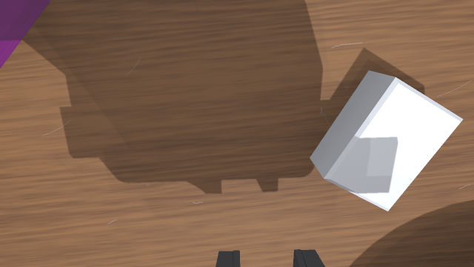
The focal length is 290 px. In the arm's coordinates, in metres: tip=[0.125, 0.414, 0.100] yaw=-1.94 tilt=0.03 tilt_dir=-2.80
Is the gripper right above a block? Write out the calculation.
Block: pixel (383, 139)
Spot straight below the gripper: (255, 205)
Offset right in the image ≈ 0.043 m
Offset up in the image ≈ 0.039 m
Image right, in the arm's axes = (cos(yaw), sin(yaw)) = (cos(-1.94), sin(-1.94)) = (-0.361, -0.933)
Image up, in the arm's axes = (-sin(yaw), cos(yaw)) = (0.933, -0.361)
Move = offset right × image right + offset up × image up = 0.043 × (-0.361, -0.933) + 0.039 × (0.933, -0.361) = (0.021, -0.054) m
New position = tip + move = (0.125, 0.414) + (0.021, -0.054) = (0.146, 0.360) m
Length of the move = √(0.021² + (-0.054)²) = 0.058 m
Lined up (within 0.02 m)? 0.058 ≥ 0.02, so no
